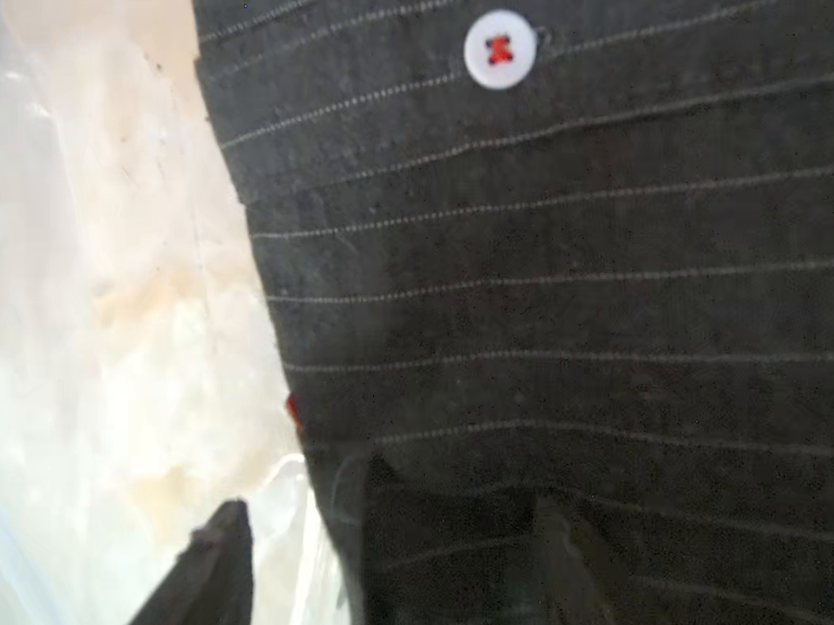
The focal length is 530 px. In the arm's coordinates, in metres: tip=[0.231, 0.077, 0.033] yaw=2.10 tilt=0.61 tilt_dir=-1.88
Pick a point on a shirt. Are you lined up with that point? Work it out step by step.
Shirt: at (687, 223)
Going straight down, the gripper lands at: (430, 489)
Error right in the image: about 0.047 m
Error up in the image: about 0.055 m
Image right, in the arm's axes = (cos(yaw), sin(yaw)) = (cos(2.10), sin(2.10)) = (-0.505, 0.863)
Image up, in the arm's axes = (-sin(yaw), cos(yaw)) = (-0.863, -0.505)
Move = error right * image right + error up * image up = 0.047 * (-0.505, 0.863) + 0.055 * (-0.863, -0.505) = (-0.071, 0.013) m
Target = tip + move = (0.231, 0.077) + (-0.071, 0.013) = (0.160, 0.090) m
Length of the move = sqrt((-0.071)^2 + 0.013^2) = 0.072 m
Lined up (within 0.02 m)? 0.072 >= 0.02, so no
